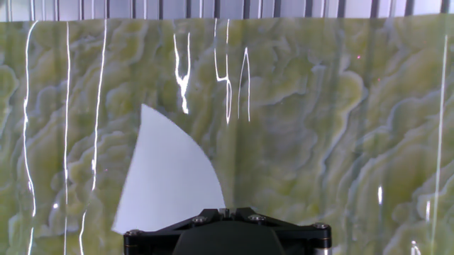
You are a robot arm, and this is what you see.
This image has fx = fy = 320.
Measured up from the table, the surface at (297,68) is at 0 millimeters.
